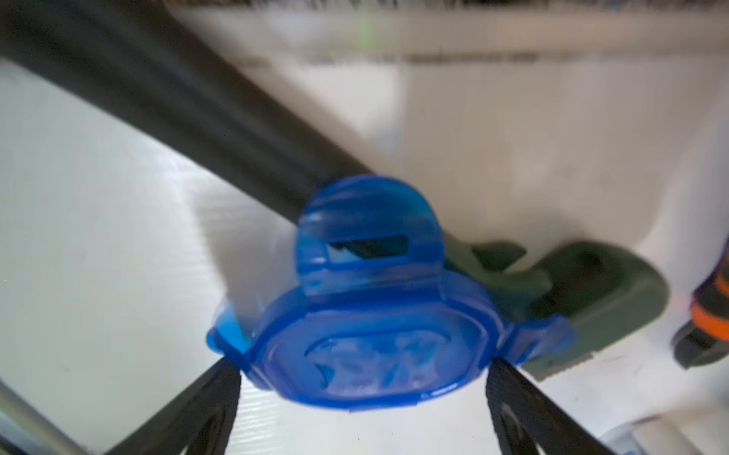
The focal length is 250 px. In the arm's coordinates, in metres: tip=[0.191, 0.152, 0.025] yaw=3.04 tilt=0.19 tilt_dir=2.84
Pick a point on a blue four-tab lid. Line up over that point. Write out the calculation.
Blue four-tab lid: at (367, 353)
Where the gripper would land: (363, 370)
Gap right in the picture ≈ 0.000 m
Gap up in the picture ≈ 0.017 m
Picture right, in the arm's axes = (cos(yaw), sin(yaw)) = (cos(3.04), sin(3.04)) = (-0.995, 0.101)
Picture up, in the arm's axes = (-sin(yaw), cos(yaw)) = (-0.101, -0.995)
Move = gap right × picture right + gap up × picture up = 0.000 × (-0.995, 0.101) + 0.017 × (-0.101, -0.995) = (-0.002, -0.017) m
Target = tip + move = (0.191, 0.152) + (-0.002, -0.017) = (0.189, 0.135) m
Length of the move = √((-0.002)² + (-0.017)²) = 0.017 m
Lined up before moving (within 0.02 m)? 0.017 < 0.02, so yes
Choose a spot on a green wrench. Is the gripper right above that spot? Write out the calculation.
Green wrench: at (590, 307)
Where the gripper would land: (363, 370)
Gap right in the picture ≈ 0.076 m
Gap up in the picture ≈ 0.026 m
Picture right, in the arm's axes = (cos(yaw), sin(yaw)) = (cos(3.04), sin(3.04)) = (-0.995, 0.101)
Picture up, in the arm's axes = (-sin(yaw), cos(yaw)) = (-0.101, -0.995)
Move = gap right × picture right + gap up × picture up = 0.076 × (-0.995, 0.101) + 0.026 × (-0.101, -0.995) = (-0.078, -0.018) m
Target = tip + move = (0.191, 0.152) + (-0.078, -0.018) = (0.113, 0.134) m
Length of the move = √((-0.078)² + (-0.018)²) = 0.080 m
Lined up (within 0.02 m)? 0.080 ≥ 0.02, so no
